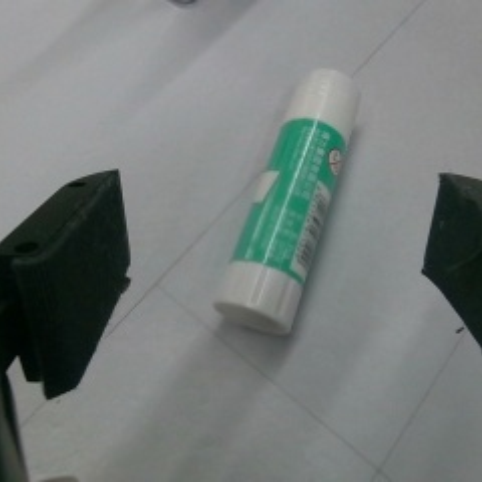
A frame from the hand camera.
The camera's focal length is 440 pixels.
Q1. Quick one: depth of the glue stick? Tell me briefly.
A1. The glue stick sits 13 cm from the camera.

